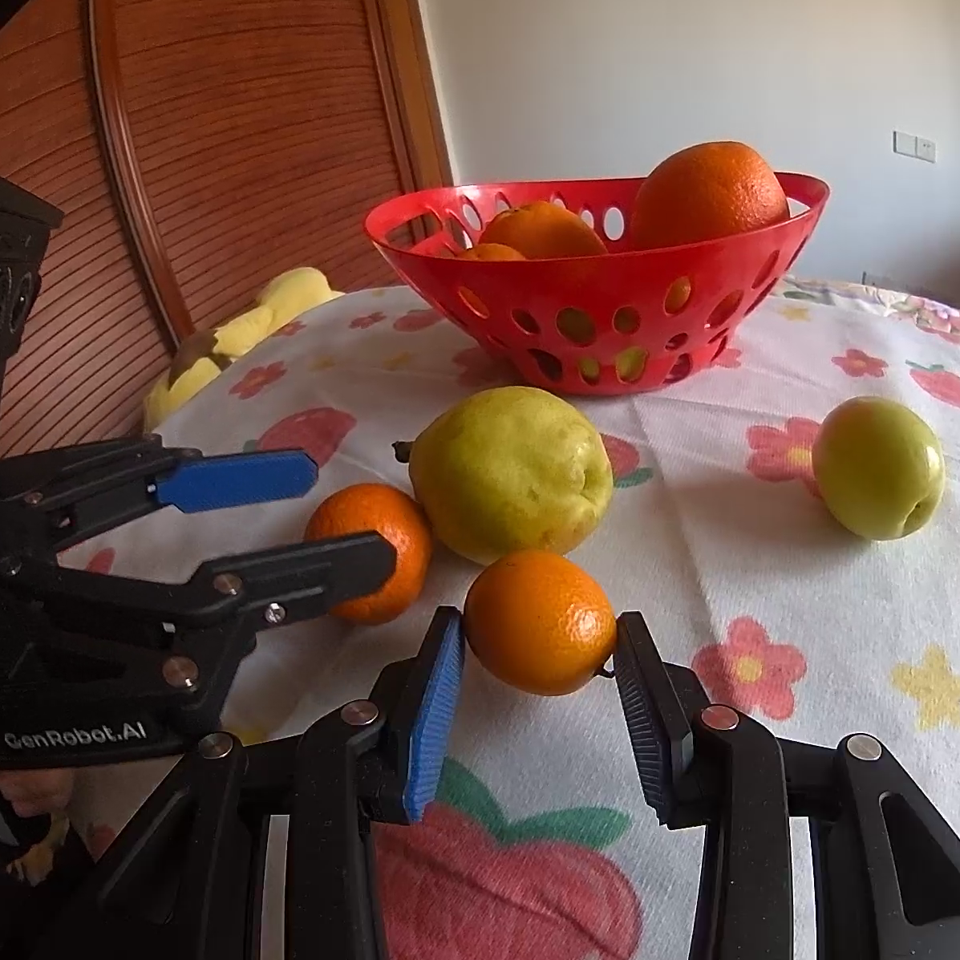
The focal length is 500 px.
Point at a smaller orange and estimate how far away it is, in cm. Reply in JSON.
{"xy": [539, 618], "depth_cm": 10.7}
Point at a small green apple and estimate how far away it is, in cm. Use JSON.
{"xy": [877, 459], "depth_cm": 13.3}
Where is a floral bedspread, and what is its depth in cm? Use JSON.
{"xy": [525, 843], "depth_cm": 10.2}
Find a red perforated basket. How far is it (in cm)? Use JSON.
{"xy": [623, 322], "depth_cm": 18.5}
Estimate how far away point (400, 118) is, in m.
0.935
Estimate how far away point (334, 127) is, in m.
0.797
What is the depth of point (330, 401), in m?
0.292
